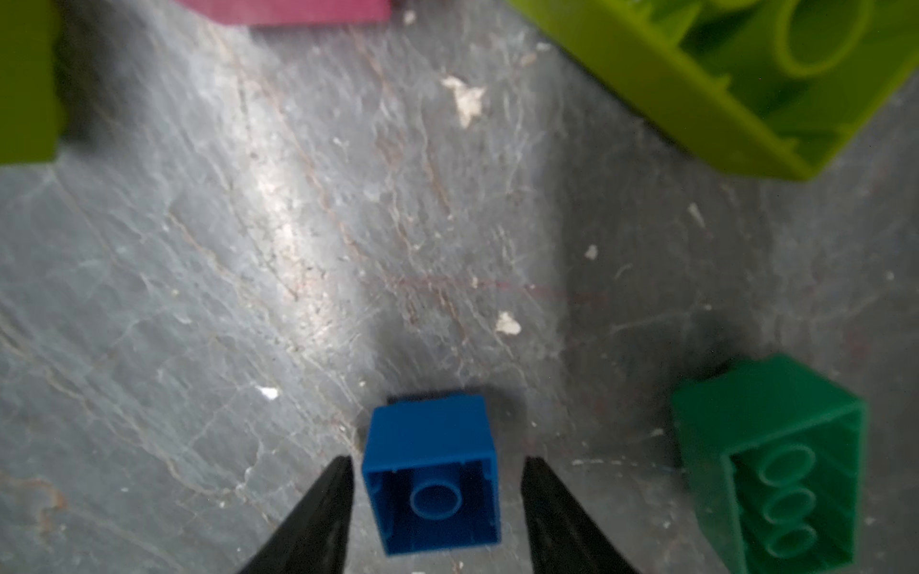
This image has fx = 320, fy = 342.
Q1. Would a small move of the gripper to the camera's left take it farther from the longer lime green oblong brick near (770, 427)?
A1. yes

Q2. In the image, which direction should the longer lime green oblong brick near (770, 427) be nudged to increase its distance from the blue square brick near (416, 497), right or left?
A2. right

